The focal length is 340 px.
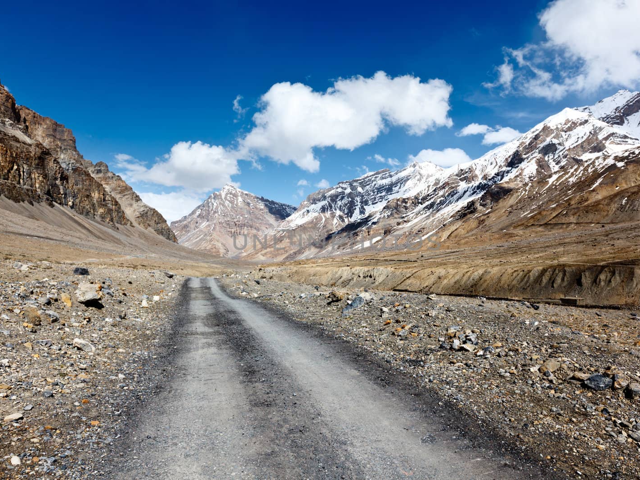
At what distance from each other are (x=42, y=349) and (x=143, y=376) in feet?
10.3

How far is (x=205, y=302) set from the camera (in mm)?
25733

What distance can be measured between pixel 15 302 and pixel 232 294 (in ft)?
64.7

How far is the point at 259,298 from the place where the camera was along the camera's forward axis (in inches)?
1113

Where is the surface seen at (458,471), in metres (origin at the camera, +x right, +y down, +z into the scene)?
(2.31, 3.85, 5.58)

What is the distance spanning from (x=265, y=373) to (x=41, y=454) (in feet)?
17.2

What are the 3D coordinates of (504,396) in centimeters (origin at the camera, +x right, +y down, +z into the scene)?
(449, 380, 810)

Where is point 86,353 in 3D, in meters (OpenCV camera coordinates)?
(-7.10, 3.48, 10.77)

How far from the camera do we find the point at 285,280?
242 ft

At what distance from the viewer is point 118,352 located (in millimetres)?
11686

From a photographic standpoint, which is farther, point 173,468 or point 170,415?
point 170,415

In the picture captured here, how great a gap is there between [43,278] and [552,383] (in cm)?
2198

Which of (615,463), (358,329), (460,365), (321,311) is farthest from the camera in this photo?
(321,311)

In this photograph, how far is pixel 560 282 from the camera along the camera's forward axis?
33.0 metres

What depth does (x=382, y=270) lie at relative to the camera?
191ft

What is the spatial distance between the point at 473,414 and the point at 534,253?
2851 inches

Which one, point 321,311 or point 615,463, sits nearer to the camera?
point 615,463

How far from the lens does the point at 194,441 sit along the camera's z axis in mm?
6483

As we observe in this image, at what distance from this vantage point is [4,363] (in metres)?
8.75

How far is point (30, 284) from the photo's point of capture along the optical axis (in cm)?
1538

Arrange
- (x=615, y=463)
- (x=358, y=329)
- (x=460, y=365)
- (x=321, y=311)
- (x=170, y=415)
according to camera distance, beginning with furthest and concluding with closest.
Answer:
(x=321, y=311) → (x=358, y=329) → (x=460, y=365) → (x=170, y=415) → (x=615, y=463)

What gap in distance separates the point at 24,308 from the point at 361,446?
12299 millimetres

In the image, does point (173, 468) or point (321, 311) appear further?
point (321, 311)
